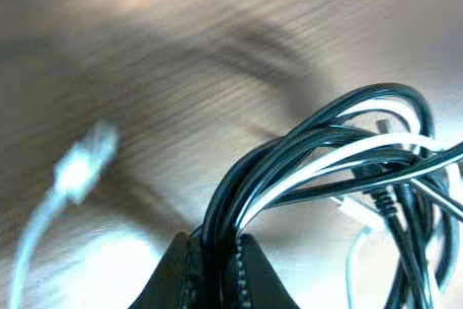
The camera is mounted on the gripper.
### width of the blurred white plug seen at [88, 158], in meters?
0.015 meters.

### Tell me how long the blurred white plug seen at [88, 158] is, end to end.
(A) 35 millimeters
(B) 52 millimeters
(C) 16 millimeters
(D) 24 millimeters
A

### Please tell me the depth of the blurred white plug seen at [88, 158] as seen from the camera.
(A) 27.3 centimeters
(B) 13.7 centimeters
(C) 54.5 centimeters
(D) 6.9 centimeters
B

